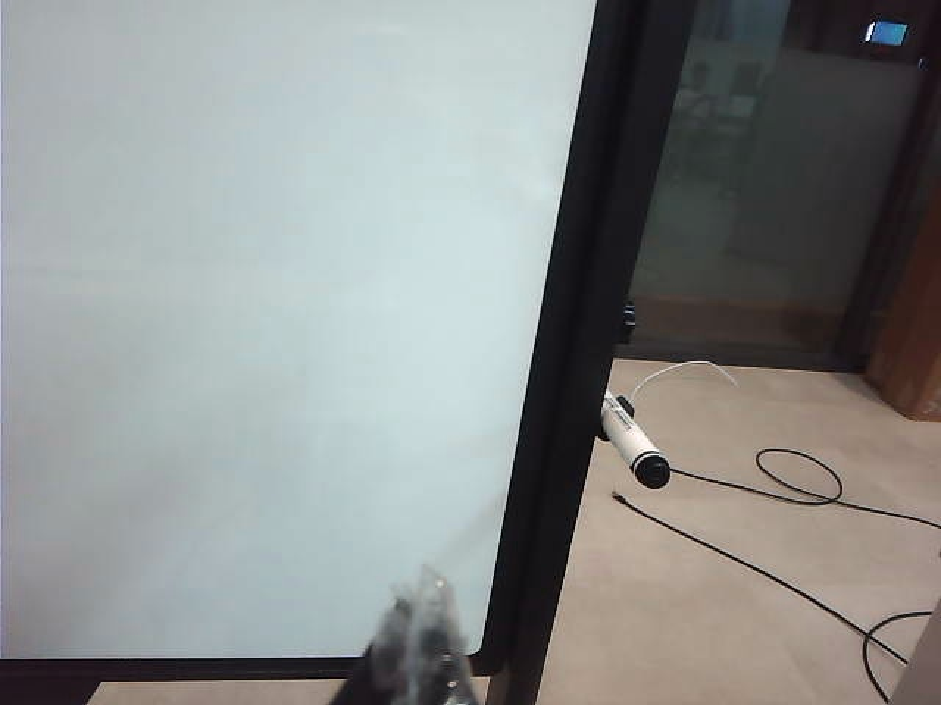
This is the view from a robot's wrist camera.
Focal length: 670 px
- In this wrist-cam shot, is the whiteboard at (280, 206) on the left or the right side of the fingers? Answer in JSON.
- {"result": "left"}
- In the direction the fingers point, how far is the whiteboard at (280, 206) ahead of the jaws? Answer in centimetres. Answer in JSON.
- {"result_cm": 21.0}
